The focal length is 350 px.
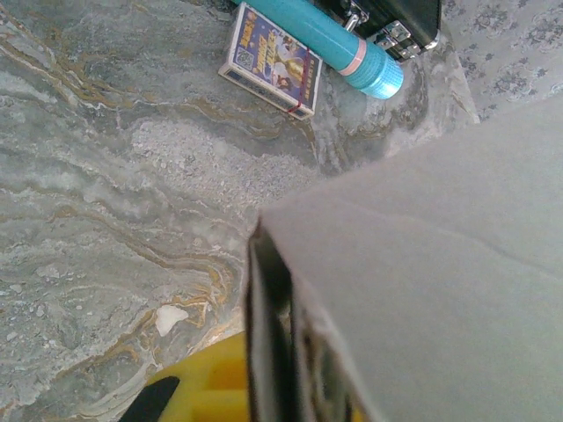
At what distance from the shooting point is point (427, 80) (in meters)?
0.479

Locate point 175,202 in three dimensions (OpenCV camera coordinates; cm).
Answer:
(-7.6, -0.6, 23.8)

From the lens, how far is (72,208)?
199 millimetres

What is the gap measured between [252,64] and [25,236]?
191 millimetres

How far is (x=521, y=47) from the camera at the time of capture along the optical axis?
56.8cm

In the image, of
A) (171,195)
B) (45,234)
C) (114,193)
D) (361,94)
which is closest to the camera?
(45,234)

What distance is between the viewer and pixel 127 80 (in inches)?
8.86

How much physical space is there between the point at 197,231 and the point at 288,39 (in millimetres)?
182

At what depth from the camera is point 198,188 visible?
9.83 inches

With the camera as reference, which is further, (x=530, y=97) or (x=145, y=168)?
(x=530, y=97)

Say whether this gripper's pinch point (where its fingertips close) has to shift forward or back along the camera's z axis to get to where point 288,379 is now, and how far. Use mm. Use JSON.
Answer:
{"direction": "back", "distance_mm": 28}

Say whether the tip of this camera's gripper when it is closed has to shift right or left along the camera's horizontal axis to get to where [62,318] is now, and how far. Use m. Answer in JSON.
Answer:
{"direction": "left", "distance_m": 0.126}

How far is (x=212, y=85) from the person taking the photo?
0.869 ft

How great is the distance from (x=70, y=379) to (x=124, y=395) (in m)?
0.032

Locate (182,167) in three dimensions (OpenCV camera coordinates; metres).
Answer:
(-0.073, -0.031, 0.243)

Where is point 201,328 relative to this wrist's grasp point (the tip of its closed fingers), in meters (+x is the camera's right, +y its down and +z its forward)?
(-0.060, 0.047, 0.148)

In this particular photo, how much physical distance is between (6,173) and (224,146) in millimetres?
136

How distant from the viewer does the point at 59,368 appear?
187 mm

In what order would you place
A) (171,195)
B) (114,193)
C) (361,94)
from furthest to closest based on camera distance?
(361,94) → (171,195) → (114,193)

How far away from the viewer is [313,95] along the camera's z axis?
1.005 feet

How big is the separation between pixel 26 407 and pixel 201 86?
22.3cm

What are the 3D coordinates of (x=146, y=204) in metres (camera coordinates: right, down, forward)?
(-0.091, -0.005, 0.225)

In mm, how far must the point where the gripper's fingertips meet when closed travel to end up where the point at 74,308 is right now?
159

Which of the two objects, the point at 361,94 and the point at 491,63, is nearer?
the point at 361,94

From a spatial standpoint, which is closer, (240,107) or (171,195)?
(171,195)

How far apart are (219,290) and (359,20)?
0.293 meters

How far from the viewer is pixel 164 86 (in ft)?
0.791
